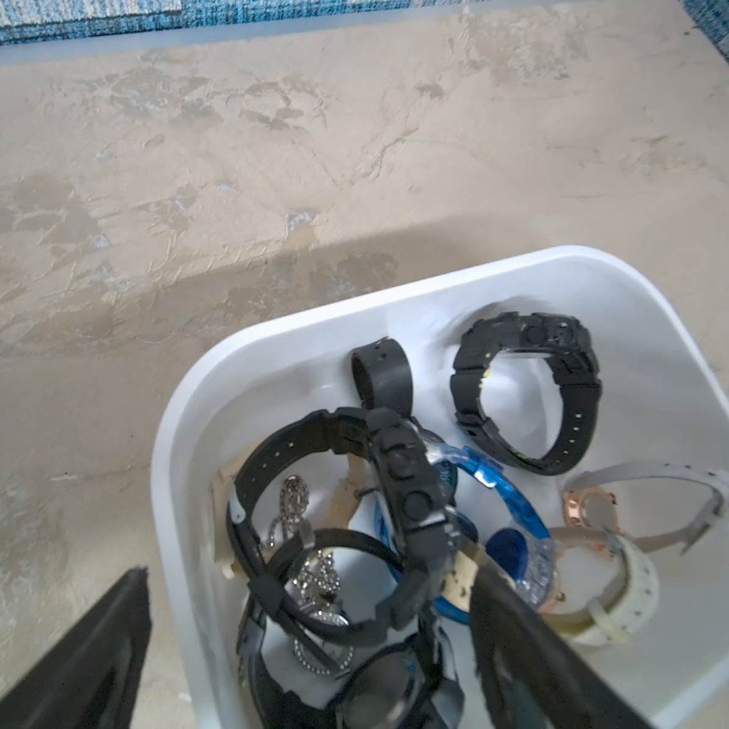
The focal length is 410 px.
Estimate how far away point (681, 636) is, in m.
0.159
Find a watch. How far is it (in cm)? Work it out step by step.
Location: (552, 335)
Endpoints: (510, 465), (540, 313)
Size in the image = √((540 − 510)² + (465 − 313)²) = 155 px
True size ≈ 7.3 cm
Depth = focal length × true size ÷ size in the image = 410 × 7.3 ÷ 155 = 19.3 cm
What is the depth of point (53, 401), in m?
0.187
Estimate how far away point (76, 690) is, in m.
0.066
